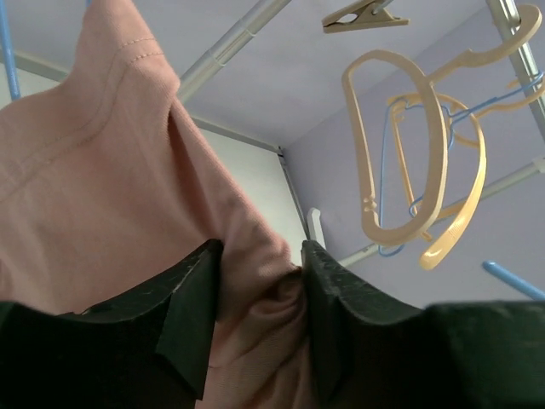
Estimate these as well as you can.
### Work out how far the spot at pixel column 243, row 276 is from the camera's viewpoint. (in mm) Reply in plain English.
Roughly 131 mm from the viewpoint.

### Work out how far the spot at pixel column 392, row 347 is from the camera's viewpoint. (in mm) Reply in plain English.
Roughly 45 mm from the viewpoint.

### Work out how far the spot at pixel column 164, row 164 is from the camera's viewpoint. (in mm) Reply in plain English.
Roughly 149 mm from the viewpoint.

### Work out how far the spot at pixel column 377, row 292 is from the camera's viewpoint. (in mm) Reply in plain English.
Roughly 86 mm from the viewpoint.

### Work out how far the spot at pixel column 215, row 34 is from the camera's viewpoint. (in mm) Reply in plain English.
Roughly 557 mm from the viewpoint.

